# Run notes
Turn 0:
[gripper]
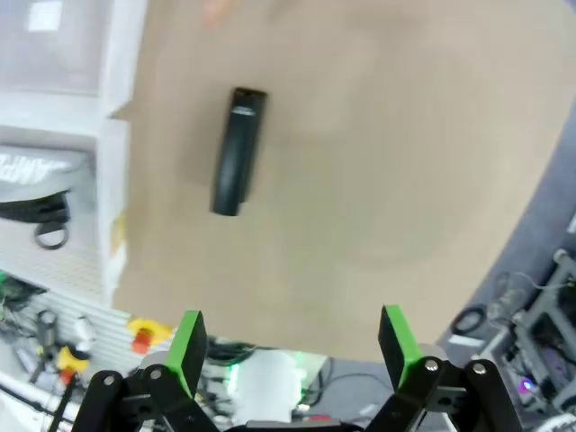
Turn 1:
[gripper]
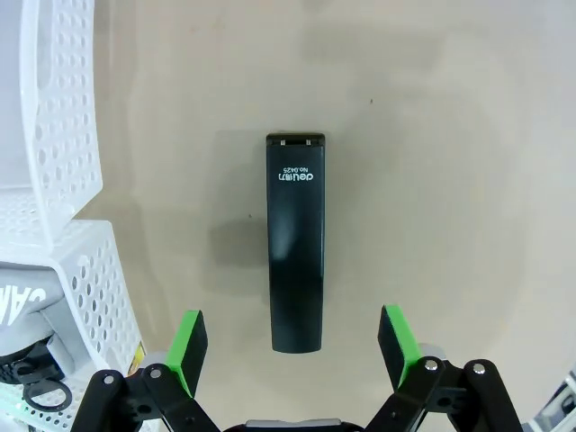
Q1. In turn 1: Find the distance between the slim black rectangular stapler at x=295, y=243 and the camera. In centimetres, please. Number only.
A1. 15.5

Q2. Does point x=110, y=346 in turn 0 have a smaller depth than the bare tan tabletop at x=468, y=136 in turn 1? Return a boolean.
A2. False

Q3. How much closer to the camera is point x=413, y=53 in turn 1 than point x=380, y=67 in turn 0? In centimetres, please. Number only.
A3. 12.2

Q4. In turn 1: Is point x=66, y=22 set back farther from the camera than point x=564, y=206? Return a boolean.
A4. False

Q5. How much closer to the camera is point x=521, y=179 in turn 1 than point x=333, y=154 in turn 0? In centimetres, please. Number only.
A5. 14.1

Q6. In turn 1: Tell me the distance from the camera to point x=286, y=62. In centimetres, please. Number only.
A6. 16.1

